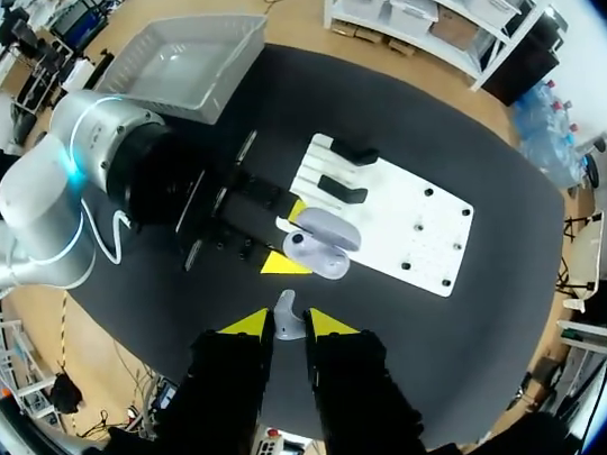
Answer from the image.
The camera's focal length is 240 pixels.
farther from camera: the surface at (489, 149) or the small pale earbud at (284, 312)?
surface at (489, 149)
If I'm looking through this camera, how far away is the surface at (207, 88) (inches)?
14.5
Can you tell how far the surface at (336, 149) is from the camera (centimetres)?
32.0
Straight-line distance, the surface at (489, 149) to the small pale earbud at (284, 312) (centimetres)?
48.9
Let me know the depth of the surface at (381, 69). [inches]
47.1
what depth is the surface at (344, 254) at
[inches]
6.4
